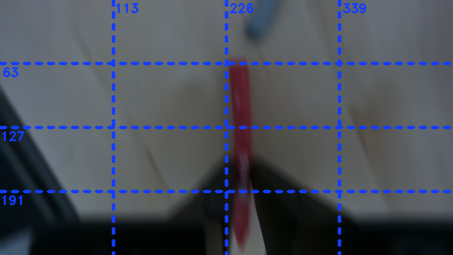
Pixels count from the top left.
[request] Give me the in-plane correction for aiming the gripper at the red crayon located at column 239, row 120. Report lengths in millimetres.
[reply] Left 5 mm / up 27 mm.
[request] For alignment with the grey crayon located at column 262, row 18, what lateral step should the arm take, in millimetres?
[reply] Right 3 mm.
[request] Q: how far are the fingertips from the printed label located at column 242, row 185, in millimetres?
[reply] Approximately 14 mm.
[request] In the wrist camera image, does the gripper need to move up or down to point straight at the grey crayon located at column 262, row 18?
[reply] Up.
